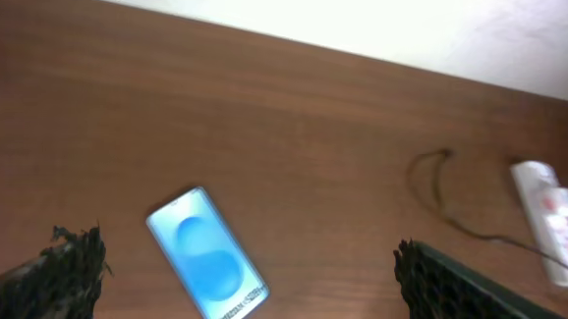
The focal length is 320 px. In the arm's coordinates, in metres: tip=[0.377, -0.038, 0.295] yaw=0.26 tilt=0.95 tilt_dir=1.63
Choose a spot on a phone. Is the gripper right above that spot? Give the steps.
Phone: pixel (213, 268)
Where the gripper would land: (181, 289)
Gap right in the image ≈ 0.034 m
Gap up in the image ≈ 0.023 m
Image right, in the arm's axes = (cos(yaw), sin(yaw)) = (cos(0.26), sin(0.26)) = (0.966, 0.257)
Image up, in the arm's axes = (-sin(yaw), cos(yaw)) = (-0.257, 0.966)
Move = gap right × image right + gap up × image up = 0.034 × (0.966, 0.257) + 0.023 × (-0.257, 0.966) = (0.027, 0.031) m
Goal = tip + move = (0.377, -0.038) + (0.027, 0.031) = (0.404, -0.007) m
Length of the move = √(0.027² + 0.031²) = 0.041 m
Lined up (within 0.02 m)? 0.041 ≥ 0.02, so no
